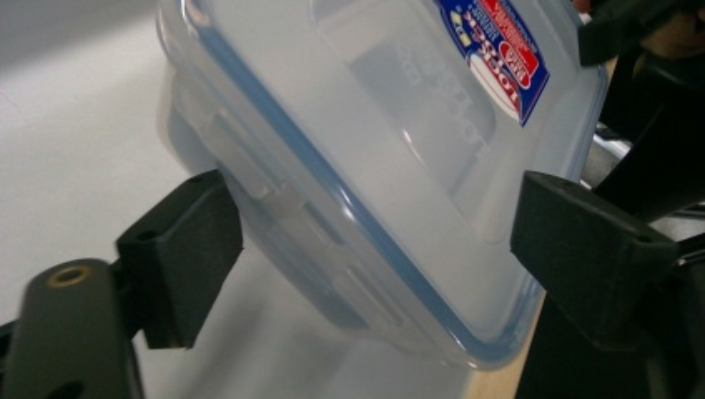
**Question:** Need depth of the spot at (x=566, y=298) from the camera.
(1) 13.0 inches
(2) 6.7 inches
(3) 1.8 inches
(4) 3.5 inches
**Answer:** 4

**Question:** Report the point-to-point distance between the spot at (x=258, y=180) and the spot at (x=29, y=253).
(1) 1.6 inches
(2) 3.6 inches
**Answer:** 2

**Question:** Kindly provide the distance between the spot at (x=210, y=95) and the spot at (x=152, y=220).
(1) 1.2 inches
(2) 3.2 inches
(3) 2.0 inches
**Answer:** 1

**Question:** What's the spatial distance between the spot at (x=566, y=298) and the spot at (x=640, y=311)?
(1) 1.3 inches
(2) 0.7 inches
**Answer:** 2

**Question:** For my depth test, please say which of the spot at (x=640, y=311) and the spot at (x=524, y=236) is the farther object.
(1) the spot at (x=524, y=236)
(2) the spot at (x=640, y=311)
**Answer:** 1

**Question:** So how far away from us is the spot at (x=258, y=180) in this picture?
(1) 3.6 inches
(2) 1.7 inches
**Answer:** 1

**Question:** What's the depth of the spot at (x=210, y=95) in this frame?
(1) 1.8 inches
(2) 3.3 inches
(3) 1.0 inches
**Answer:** 2

